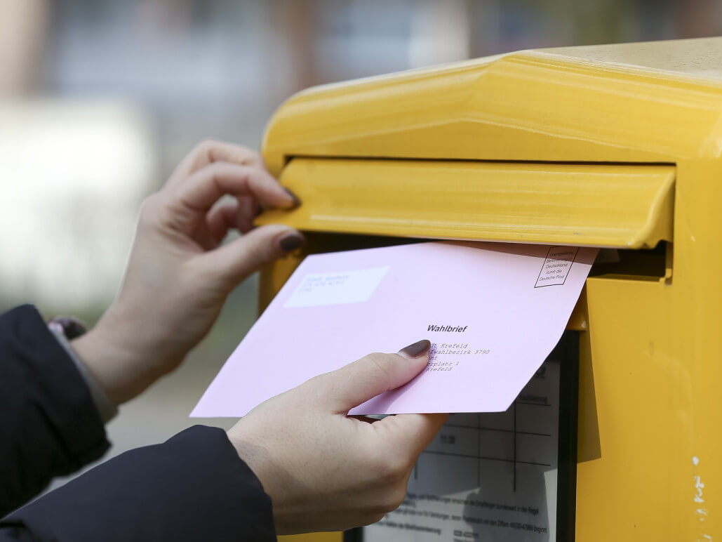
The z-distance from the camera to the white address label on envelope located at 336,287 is 0.854 meters.
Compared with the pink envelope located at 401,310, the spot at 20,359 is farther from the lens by 0.197 meters.
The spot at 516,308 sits 0.779 meters from the camera.
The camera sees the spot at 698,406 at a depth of 0.735 meters.
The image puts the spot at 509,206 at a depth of 0.797 meters.
